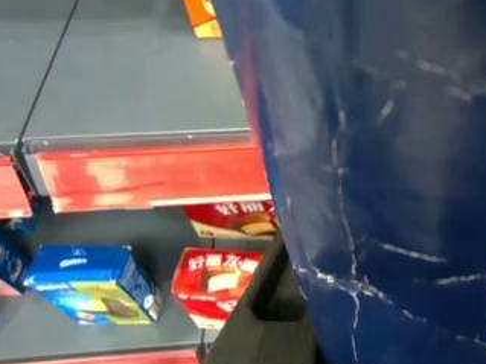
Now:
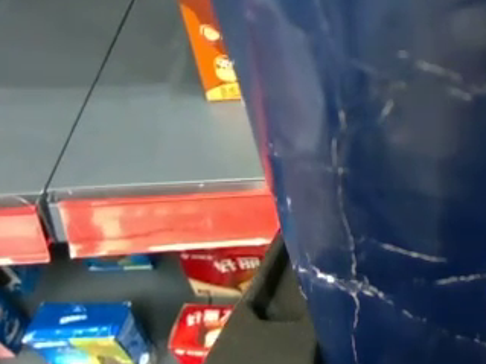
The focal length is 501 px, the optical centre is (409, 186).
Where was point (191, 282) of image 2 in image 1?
[193, 224]
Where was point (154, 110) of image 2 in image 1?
[138, 48]
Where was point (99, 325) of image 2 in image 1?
[100, 268]
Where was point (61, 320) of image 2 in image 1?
[62, 263]
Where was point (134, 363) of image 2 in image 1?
[139, 305]
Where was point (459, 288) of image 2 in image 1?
on the gripper
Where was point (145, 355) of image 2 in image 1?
[149, 297]
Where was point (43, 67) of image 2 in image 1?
out of view
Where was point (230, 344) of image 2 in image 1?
on the gripper
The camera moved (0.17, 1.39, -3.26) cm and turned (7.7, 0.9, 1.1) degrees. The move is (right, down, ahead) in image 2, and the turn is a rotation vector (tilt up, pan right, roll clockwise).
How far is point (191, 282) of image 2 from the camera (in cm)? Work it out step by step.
In image 1: (193, 224)
Lens distortion: small
With the camera's turn undone = (193, 224) rotated by (-7.7, -0.9, -1.1) degrees = (181, 298)
Shift in y = 298 − 282 = 16 px
Pixels from centre = 298 − 186 = 112 px
Depth = (focal length × move down − pixels from centre × move ahead) / shift = (501 × 1.39 − 112 × (-3.26)) / 16 = (696.39 − (-365.12)) / 16 = 1061.51 / 16 = 66.3 cm
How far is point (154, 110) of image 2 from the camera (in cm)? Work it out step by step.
In image 1: (138, 48)
Lens distortion: small
With the camera's turn undone = (138, 48) rotated by (-7.7, -0.9, -1.1) degrees = (133, 123)
Shift in x = 133 − 154 = -21 px
Pixels from centre = 133 − 409 = -276 px
Depth = (focal length × move right − pixels from centre × move ahead) / shift = (501 × 0.17 − (-276) × (-3.26)) / (-21) = (85.17 − 899.76) / (-21) = -814.59 / (-21) = 38.8 cm
